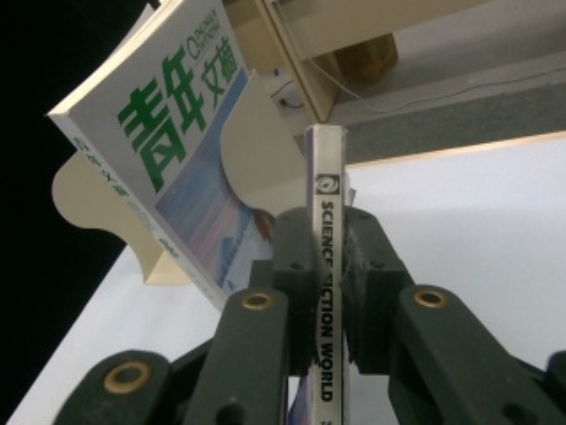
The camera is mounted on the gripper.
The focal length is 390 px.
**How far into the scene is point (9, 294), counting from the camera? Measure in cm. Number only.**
105

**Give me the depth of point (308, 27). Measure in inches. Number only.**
61

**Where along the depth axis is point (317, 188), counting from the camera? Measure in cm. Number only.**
9

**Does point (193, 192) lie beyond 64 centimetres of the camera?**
no

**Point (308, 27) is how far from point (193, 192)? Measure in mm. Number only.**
1475

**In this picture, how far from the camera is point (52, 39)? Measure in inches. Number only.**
48

